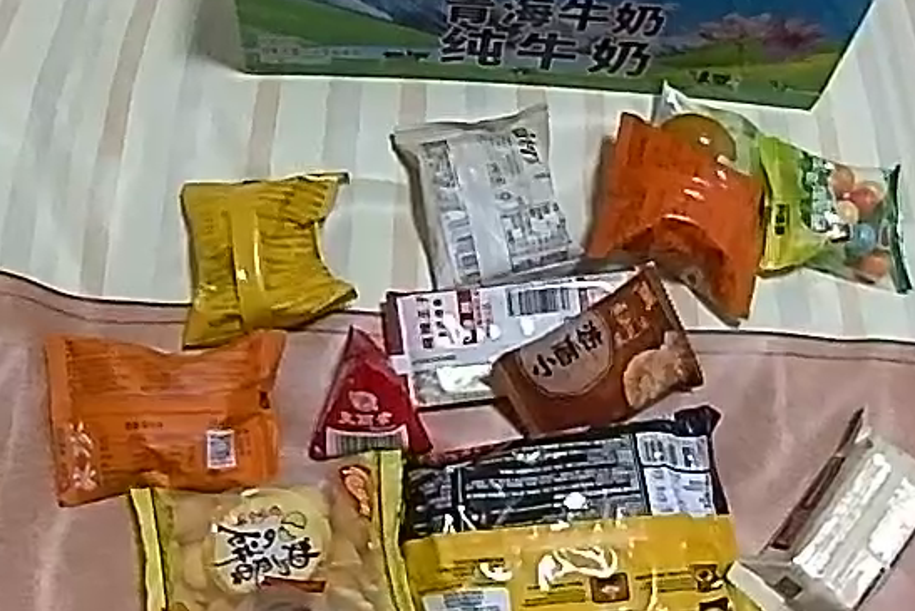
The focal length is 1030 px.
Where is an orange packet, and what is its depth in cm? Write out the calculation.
Location: (138, 414)
Edges: (48, 421), (274, 417)
Size in the image = √((274 - 48)² + (421 - 417)²) = 226 px
Real size ≈ 9.4 cm
Distance from the camera = focal length · real size / size in the image = 1030 · 9.4 / 226 = 42.8 cm
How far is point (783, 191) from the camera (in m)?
0.45
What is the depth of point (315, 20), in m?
0.44
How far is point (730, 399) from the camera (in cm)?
41.9
